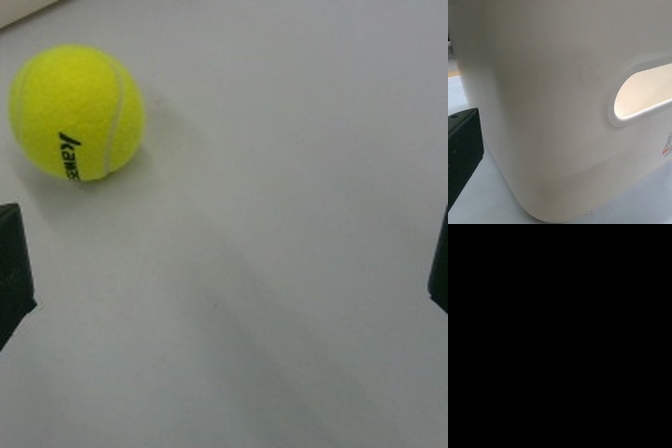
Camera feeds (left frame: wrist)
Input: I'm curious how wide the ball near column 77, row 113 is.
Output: Roughly 0.062 m.
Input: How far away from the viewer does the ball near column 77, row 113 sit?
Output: Close to 0.177 m.
